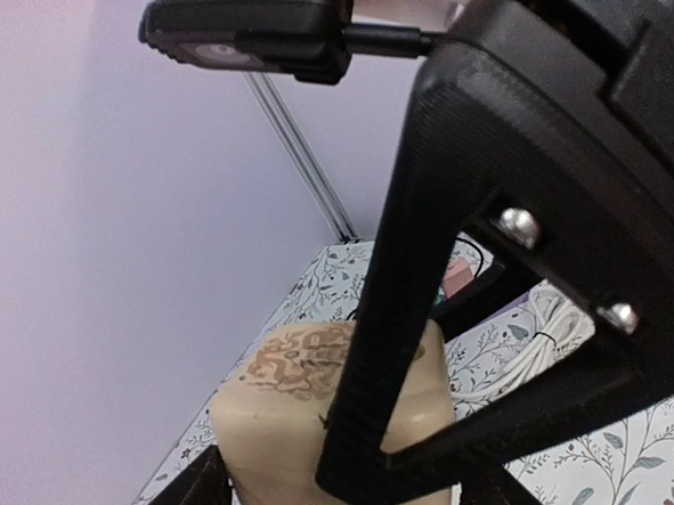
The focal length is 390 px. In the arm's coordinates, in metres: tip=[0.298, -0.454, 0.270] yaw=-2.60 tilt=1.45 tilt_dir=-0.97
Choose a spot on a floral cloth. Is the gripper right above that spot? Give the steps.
Floral cloth: at (630, 483)
Going straight down, the gripper lands at: (345, 469)
Gap right in the image ≈ 0.137 m
Gap up in the image ≈ 0.048 m, ignoring height (the point only appears below the landing spot because of the viewpoint)
Image right, in the arm's axes = (cos(yaw), sin(yaw)) = (cos(-2.60), sin(-2.60)) = (-0.857, -0.516)
Image up, in the arm's axes = (-sin(yaw), cos(yaw)) = (0.516, -0.857)
Move = gap right · image right + gap up · image up = 0.137 · (-0.857, -0.516) + 0.048 · (0.516, -0.857) = (-0.093, -0.112) m
Target = tip + move = (0.298, -0.454) + (-0.093, -0.112) = (0.205, -0.566) m
Length of the move = √((-0.093)² + (-0.112)²) = 0.146 m
Lined up (within 0.02 m)? 0.146 ≥ 0.02, so no
